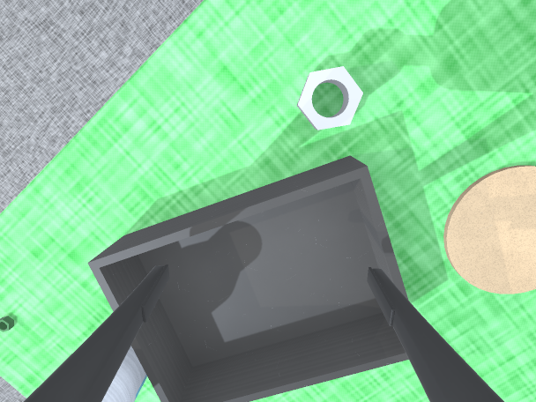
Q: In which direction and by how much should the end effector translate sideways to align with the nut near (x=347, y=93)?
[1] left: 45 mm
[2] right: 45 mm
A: 2
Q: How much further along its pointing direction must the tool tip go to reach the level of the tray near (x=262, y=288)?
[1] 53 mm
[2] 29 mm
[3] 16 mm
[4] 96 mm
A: 1
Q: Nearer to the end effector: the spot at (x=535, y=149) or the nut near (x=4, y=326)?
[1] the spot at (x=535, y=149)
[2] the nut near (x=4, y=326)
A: 1
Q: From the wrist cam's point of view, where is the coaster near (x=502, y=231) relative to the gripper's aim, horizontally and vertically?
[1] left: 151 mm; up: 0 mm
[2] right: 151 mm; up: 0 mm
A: 2
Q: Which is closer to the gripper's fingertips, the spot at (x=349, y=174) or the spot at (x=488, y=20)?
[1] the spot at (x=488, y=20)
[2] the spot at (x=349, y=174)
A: 2
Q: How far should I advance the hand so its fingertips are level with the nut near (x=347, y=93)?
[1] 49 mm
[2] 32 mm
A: 1
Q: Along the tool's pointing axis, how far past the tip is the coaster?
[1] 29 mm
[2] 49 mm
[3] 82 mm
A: 2
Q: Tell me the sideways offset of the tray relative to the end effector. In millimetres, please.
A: Left: 4 mm
